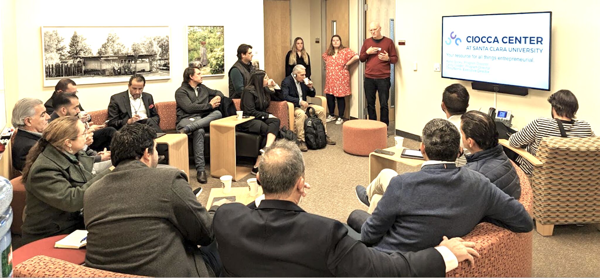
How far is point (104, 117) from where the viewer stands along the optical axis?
6.06 meters

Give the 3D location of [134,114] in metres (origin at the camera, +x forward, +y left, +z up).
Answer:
(6.00, 1.92, 0.28)

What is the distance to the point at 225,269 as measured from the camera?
2.16 metres

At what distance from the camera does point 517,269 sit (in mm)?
2500

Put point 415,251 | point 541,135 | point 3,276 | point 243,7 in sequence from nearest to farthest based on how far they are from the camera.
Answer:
point 3,276 < point 415,251 < point 541,135 < point 243,7

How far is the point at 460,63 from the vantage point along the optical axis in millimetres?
6609

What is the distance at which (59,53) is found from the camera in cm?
608

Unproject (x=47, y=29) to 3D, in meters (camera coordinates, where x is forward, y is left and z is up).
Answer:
(5.97, 2.91, 1.27)

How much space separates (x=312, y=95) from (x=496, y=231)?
5.79m

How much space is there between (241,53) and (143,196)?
4.98m

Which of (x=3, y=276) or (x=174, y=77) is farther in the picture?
(x=174, y=77)

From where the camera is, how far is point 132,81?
591cm

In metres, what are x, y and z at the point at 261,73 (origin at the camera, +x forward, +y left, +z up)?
(6.52, 0.48, 0.83)

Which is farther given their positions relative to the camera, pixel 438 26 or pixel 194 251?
pixel 438 26

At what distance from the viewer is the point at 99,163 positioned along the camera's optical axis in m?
4.04

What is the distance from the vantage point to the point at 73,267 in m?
2.02

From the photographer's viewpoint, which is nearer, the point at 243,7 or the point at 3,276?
the point at 3,276

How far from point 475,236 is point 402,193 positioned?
1.24 feet

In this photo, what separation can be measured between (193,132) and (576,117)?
13.6 ft

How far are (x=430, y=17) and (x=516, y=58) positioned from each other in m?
1.63

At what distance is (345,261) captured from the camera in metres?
1.96

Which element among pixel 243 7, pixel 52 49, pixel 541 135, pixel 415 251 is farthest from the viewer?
pixel 243 7

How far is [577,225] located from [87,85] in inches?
217
